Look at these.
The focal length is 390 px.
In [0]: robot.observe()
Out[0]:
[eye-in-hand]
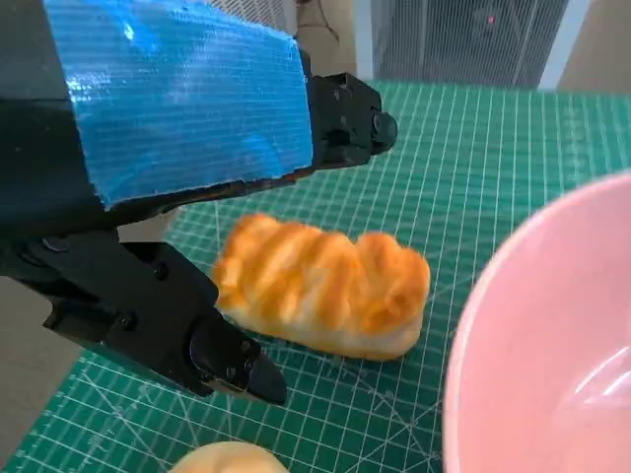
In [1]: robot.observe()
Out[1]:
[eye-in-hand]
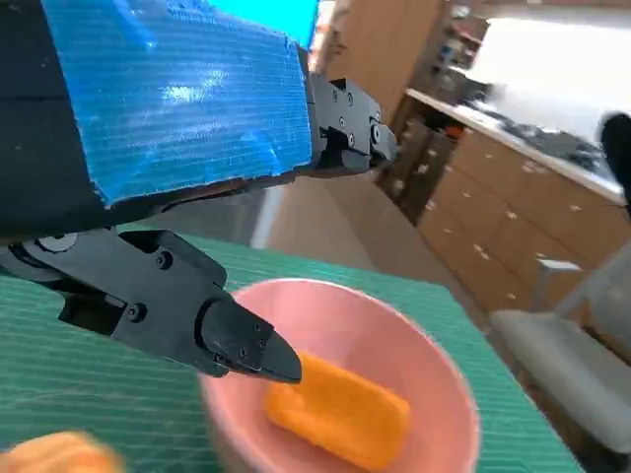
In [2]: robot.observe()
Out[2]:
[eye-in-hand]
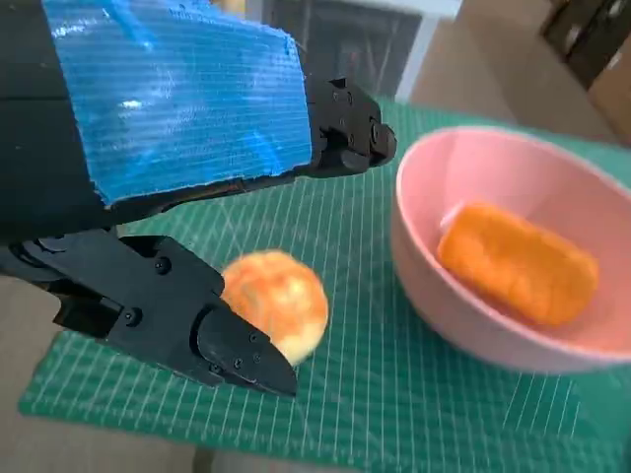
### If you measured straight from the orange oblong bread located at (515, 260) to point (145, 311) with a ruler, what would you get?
roughly 24.7 cm

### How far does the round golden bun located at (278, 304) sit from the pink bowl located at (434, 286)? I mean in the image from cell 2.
roughly 8.7 cm

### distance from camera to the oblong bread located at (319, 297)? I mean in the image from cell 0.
roughly 18.2 cm

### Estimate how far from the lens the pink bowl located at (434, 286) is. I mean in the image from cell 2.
roughly 20.8 cm

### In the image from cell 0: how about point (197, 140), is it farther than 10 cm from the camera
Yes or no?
no

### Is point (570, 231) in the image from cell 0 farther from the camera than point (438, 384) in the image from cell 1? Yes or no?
no

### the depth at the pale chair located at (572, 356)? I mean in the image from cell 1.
roughly 114.7 cm

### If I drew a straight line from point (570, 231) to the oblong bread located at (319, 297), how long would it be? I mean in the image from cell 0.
roughly 10.3 cm

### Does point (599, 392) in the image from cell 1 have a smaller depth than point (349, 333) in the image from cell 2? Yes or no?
no

